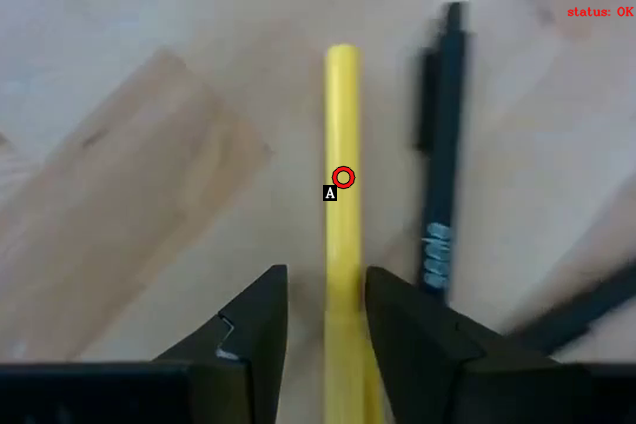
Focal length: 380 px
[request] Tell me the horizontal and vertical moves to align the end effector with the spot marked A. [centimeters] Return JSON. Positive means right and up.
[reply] {"right_cm": 0.3, "up_cm": 3.0}
